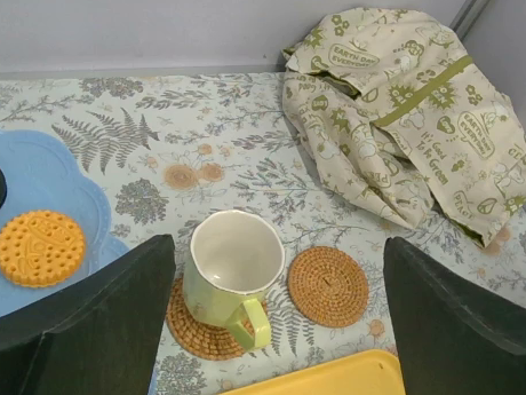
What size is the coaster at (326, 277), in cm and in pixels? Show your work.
True size: about 9.6 cm
Opposite edges: (328, 247), (328, 326)
Size in pixels = 326 - 247 = 79 px
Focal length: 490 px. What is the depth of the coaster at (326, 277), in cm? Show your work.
Distance from the camera = focal length * true size / size in pixels = 490 * 9.6 / 79 = 59.5 cm
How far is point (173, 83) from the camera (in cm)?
69.8
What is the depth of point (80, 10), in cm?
60.4
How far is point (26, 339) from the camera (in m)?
0.07
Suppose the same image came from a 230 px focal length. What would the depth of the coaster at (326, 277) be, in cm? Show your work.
Distance from the camera = focal length * true size / size in pixels = 230 * 9.6 / 79 = 27.9 cm
